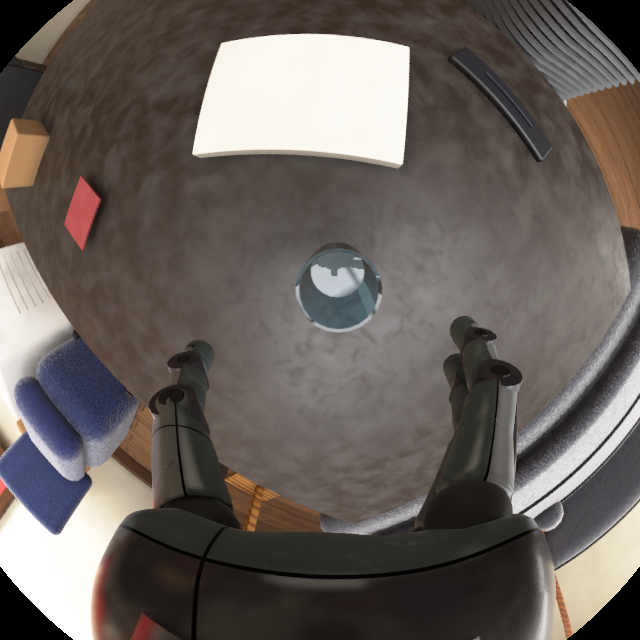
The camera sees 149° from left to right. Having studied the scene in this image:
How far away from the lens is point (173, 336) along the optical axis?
1.093 ft

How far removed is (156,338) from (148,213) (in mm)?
198

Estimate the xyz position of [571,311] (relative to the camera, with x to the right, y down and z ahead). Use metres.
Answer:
(0.461, -0.016, 0.275)

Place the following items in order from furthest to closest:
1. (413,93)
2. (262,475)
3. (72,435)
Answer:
(72,435), (262,475), (413,93)

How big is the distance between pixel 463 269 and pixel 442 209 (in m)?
0.082

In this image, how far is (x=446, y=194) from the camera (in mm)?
241

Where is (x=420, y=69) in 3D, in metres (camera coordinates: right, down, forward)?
(0.131, -0.327, 0.175)

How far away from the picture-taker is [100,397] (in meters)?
0.674

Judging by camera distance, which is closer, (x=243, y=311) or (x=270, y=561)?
(x=270, y=561)

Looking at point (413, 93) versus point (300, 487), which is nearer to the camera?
point (413, 93)

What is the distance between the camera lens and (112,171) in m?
0.237

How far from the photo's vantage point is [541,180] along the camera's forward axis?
20.9cm

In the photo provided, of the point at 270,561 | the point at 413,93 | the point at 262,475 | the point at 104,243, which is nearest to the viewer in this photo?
the point at 270,561

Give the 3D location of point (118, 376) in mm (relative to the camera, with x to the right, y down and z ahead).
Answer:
(-426, 119, 381)

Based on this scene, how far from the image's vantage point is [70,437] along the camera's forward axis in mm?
485

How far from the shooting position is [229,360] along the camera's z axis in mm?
340

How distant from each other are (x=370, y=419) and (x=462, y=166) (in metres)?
0.391

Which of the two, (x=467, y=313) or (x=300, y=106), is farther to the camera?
(x=467, y=313)

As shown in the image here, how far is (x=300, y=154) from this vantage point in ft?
0.769

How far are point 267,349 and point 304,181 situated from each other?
222 millimetres

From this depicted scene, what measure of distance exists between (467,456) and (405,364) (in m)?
0.302

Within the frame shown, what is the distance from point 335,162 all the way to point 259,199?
9.9 cm

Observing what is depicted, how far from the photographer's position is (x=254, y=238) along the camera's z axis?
0.276 metres
